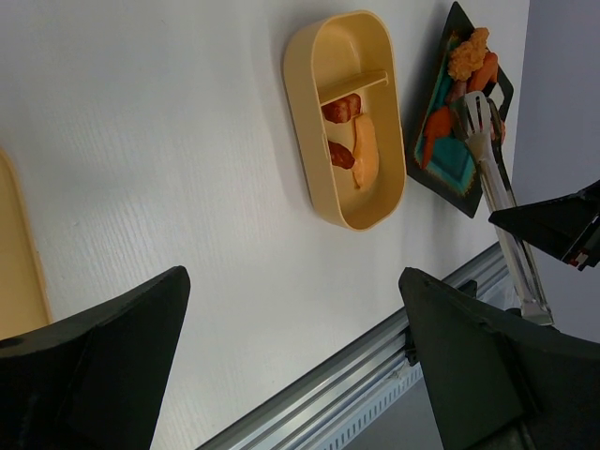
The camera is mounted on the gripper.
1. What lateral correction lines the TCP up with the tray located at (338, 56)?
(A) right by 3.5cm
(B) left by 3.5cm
(A) right by 3.5cm
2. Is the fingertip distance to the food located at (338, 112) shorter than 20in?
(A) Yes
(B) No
(A) Yes
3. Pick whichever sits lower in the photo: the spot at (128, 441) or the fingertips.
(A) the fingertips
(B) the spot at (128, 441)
(B) the spot at (128, 441)
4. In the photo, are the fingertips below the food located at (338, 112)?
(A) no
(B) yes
(B) yes
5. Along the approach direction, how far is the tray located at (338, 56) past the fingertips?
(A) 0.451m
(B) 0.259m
(B) 0.259m
